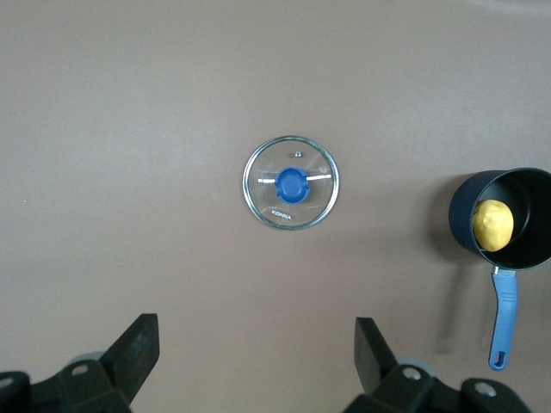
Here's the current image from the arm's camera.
**Question:** Where in the image do you see the potato, and how far from the camera (in inches)? Not visible? Then just say 'not visible'.
**Answer:** x=492, y=224, 22 inches

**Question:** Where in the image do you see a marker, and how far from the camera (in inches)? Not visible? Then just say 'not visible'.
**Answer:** not visible

**Question:** How far apart are the spot at pixel x=400, y=100 and the spot at pixel x=409, y=249 in real space, point to point? Roughly is fine.
**Answer:** Roughly 11 inches in a straight line.

**Question:** Range to the spot at pixel x=241, y=291? Roughly is fine.
**Answer:** It's about 25 inches away.

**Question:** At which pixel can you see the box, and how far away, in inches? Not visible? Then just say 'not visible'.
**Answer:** not visible

